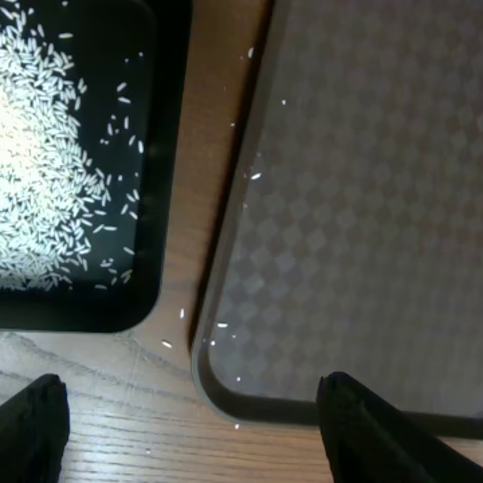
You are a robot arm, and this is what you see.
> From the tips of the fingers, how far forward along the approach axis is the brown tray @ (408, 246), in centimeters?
About 20.1 cm along the axis.
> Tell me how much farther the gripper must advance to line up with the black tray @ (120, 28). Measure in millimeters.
About 191 mm along the axis.
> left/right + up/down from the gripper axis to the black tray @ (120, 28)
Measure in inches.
In the end effector's frame, pointing the fingers straight at the black tray @ (120, 28) calls for a shift of 1.5 in left and 2.9 in up.
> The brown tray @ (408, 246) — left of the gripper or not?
No
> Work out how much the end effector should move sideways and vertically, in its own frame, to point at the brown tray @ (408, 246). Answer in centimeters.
Move the gripper 15.3 cm right and 6.3 cm down.
